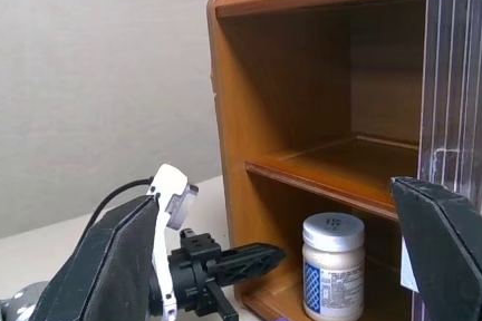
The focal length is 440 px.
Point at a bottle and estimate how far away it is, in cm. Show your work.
Pixel: (333, 235)
Opposite edges: (304, 269), (363, 269)
Size in pixels = 363 - 304 = 59 px
Physical size ≈ 5.2 cm
Depth = focal length × physical size / size in pixels = 440 × 5.2 / 59 = 38.8 cm
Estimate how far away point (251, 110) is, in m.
0.434
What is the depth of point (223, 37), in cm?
39.9
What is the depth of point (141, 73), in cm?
82.6
